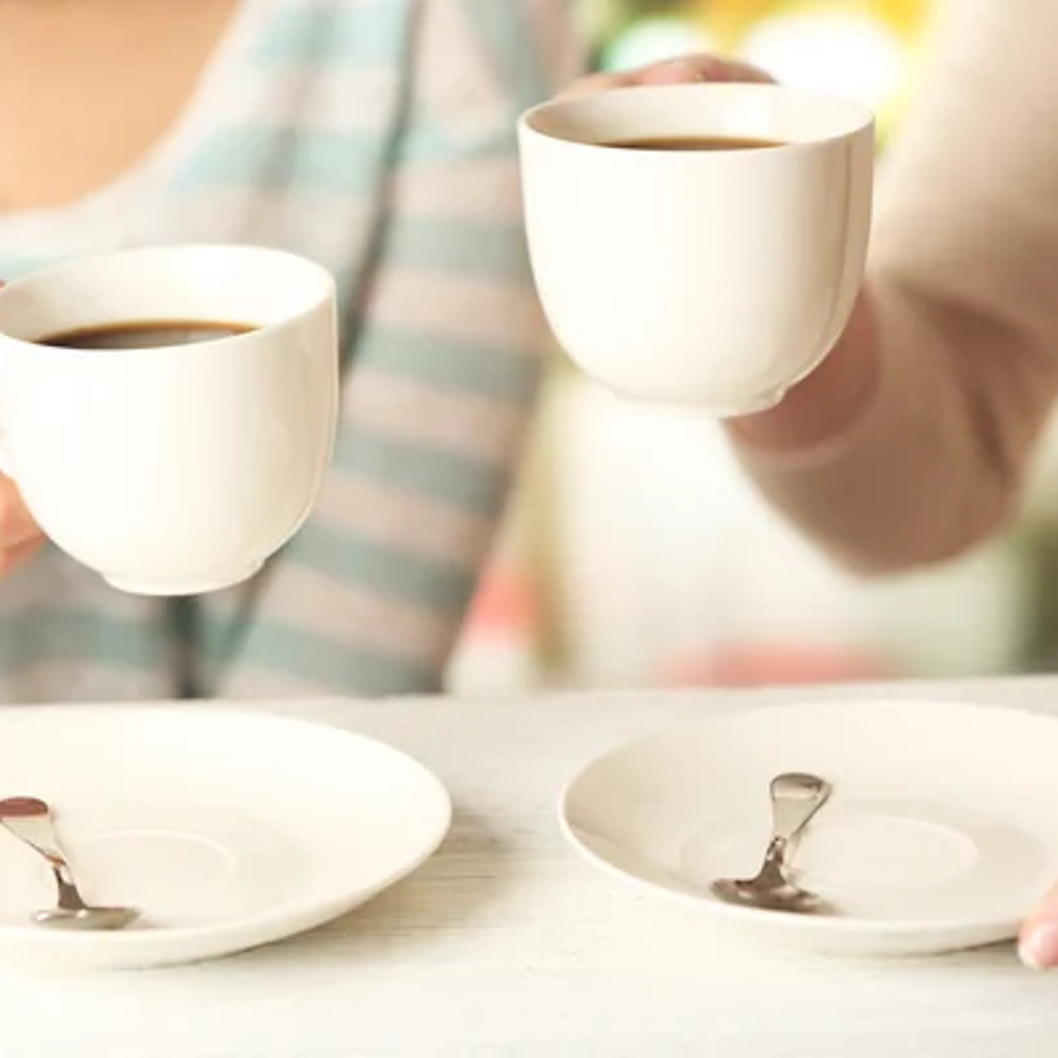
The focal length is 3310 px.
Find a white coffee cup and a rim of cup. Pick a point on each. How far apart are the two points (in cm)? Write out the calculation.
White coffee cup: at (165, 411), depth ≈ 74.9 cm
Rim of cup: at (802, 99), depth ≈ 86.9 cm
Offset in the image plane ≈ 18.0 cm
Depth offset = 86.9 - 74.9 = 12.0 cm
Straight-line distance = √(offset in the image plane² + depth offset²) = √(18.0² + 12.0²) = 21.6 cm
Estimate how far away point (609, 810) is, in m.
0.801
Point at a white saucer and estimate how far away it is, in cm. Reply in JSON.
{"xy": [138, 829], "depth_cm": 81.7}
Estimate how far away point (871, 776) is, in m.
0.835
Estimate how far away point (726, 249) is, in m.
0.792
